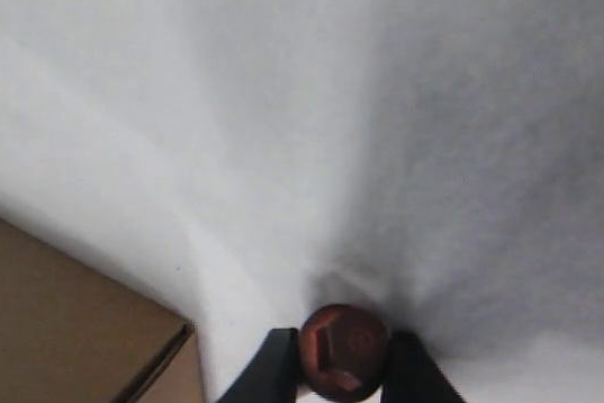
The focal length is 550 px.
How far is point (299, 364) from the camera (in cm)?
11.3
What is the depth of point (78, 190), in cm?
14.3
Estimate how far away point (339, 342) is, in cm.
10.7
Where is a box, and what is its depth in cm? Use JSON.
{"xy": [78, 347], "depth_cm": 14.5}
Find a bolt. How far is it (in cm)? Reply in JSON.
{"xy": [343, 351], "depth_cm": 10.7}
